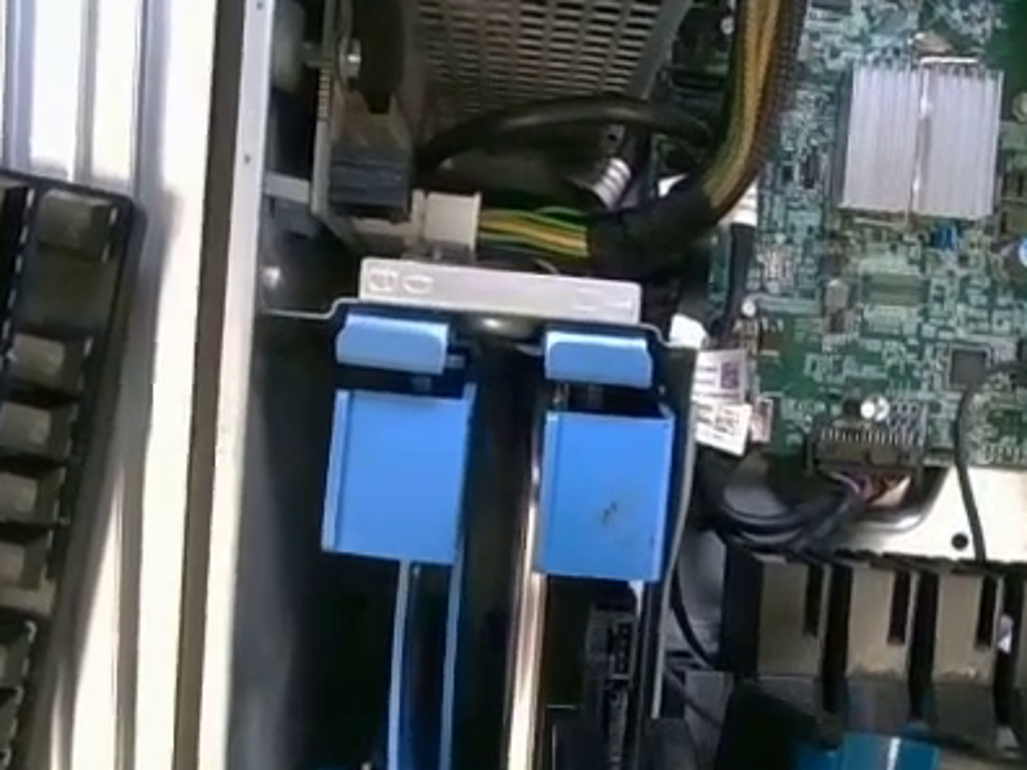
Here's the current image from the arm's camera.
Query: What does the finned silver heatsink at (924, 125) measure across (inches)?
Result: 1.8 inches
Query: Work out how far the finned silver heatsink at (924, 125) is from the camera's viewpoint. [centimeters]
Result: 29.4 centimeters
